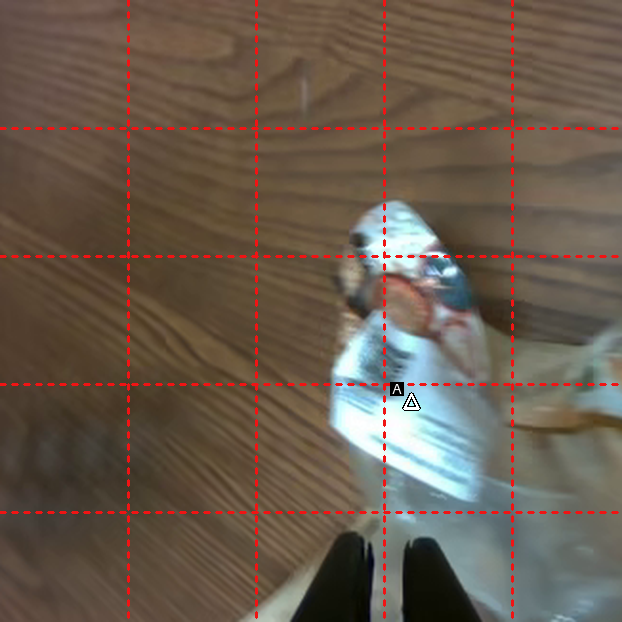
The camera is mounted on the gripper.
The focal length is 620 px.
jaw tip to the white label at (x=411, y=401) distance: 70mm
